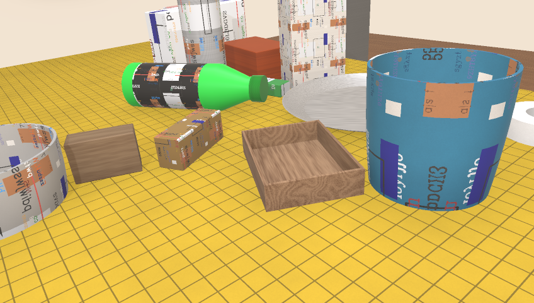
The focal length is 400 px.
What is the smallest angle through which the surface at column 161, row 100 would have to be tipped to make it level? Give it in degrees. About 69 degrees
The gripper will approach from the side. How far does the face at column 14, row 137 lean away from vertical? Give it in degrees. About 2 degrees
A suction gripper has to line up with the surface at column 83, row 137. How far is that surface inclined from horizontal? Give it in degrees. About 0 degrees
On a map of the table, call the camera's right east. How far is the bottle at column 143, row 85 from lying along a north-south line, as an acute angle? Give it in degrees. About 70 degrees
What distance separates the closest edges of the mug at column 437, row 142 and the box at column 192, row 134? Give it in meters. About 0.146 m
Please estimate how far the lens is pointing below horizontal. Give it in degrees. About 26 degrees
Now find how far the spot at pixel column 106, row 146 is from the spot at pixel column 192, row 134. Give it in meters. About 0.071 m
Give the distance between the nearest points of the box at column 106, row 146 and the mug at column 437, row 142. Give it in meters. About 0.187 m
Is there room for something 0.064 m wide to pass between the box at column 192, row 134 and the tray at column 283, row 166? Nope
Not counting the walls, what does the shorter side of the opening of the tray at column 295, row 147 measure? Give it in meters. About 0.068 m
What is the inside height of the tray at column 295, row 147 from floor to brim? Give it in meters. About 0.019 m
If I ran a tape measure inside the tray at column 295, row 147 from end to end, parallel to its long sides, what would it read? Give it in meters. About 0.096 m
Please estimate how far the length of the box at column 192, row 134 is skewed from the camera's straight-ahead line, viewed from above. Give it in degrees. About 24 degrees
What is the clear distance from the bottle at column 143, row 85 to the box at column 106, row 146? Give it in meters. About 0.110 m
